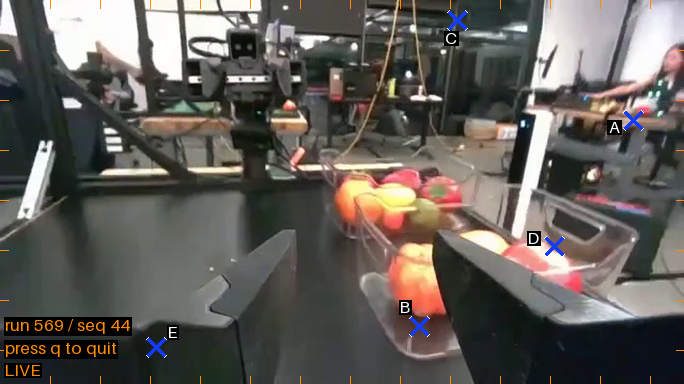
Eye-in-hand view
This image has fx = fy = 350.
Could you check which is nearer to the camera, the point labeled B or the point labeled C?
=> the point labeled B
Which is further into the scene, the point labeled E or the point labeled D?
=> the point labeled D
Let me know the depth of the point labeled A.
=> 7.8 feet
